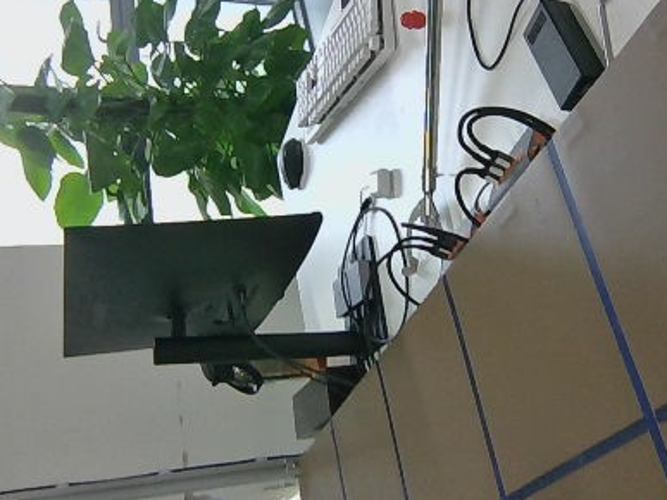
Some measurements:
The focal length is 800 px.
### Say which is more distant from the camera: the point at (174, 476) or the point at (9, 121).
The point at (9, 121).

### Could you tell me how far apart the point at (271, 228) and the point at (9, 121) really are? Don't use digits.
Seven feet.

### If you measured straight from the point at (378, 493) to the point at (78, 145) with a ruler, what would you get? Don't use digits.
Eight feet.

